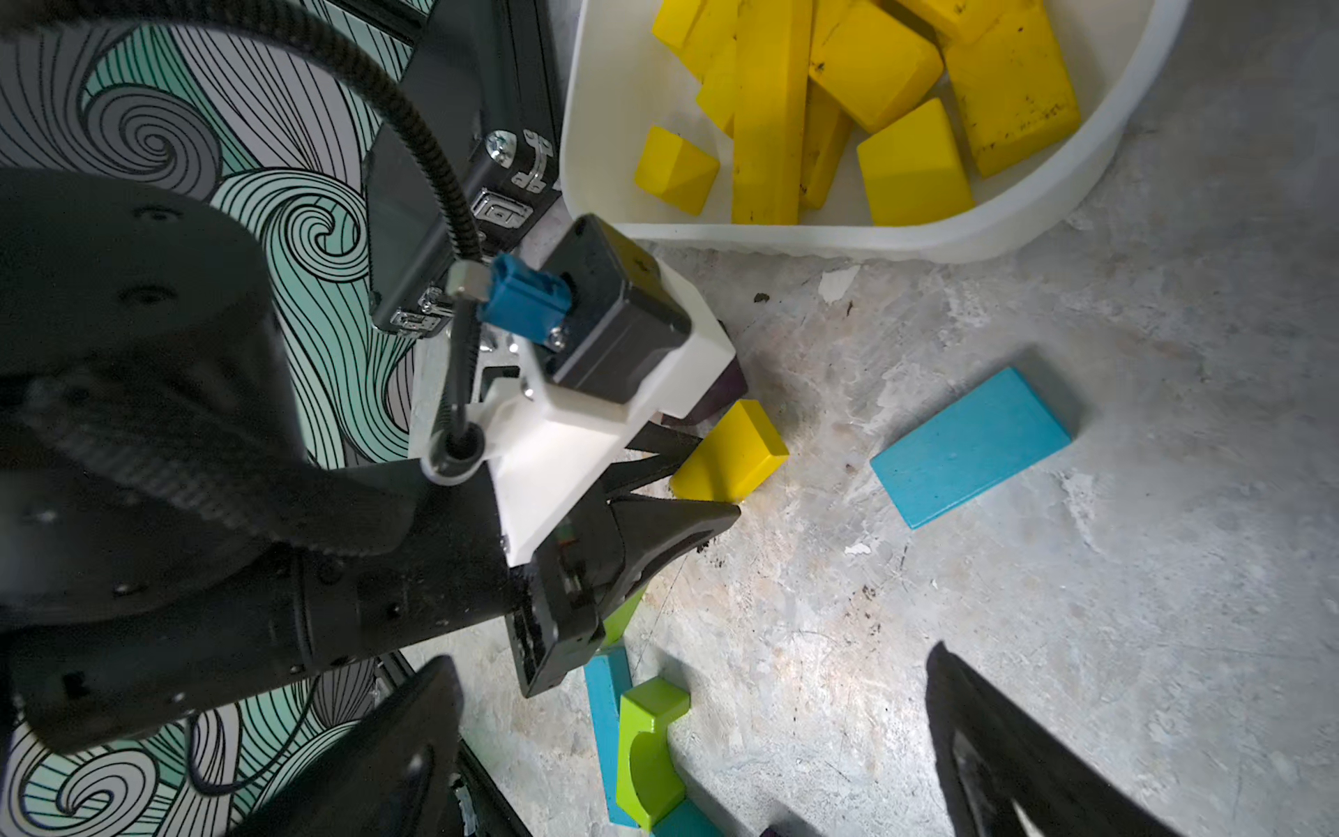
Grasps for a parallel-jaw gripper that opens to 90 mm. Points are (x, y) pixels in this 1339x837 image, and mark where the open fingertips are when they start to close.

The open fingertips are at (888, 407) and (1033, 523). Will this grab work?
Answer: Yes

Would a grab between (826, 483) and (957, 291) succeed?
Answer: No

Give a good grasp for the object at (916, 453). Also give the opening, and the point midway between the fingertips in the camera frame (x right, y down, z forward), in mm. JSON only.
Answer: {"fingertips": [[924, 393], [1014, 518]], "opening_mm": 52, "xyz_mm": [108, 14, 178]}

